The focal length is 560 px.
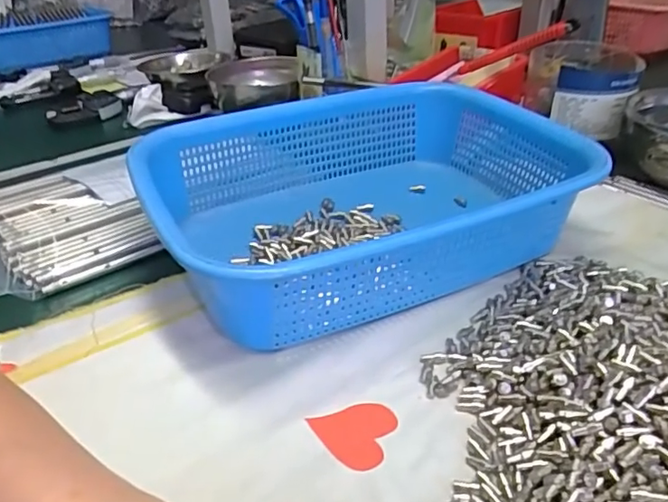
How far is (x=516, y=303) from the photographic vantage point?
34.4 cm

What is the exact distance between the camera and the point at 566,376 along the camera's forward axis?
0.880 feet

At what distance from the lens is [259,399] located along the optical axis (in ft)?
0.936

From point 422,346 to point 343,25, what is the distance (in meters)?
0.406

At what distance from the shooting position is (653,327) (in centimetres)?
29.0

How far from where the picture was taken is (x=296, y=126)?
0.448 m

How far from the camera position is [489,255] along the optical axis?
35.4 centimetres

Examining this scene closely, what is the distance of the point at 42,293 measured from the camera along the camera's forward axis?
374mm

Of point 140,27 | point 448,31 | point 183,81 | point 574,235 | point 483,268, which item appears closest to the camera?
point 483,268

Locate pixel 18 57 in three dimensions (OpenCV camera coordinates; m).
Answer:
(-0.553, -0.338, 0.987)

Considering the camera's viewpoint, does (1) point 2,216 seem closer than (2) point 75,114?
Yes

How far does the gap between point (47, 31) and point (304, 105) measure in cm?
81.1

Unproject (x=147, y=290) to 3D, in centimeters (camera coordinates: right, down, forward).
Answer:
(-12.4, 2.7, 37.4)

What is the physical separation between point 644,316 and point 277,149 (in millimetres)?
285

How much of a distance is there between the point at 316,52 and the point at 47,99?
0.457m

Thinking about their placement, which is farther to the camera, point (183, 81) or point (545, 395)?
point (183, 81)

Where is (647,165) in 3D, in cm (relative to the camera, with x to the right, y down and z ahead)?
(25.0, -6.8, 45.4)

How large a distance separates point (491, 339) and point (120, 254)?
0.261 meters

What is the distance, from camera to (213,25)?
1026 millimetres

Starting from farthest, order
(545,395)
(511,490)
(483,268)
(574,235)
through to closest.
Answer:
(574,235), (483,268), (545,395), (511,490)

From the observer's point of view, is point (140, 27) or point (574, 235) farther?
point (140, 27)

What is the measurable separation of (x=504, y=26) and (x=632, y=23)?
17.2cm

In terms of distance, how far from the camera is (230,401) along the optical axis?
287mm
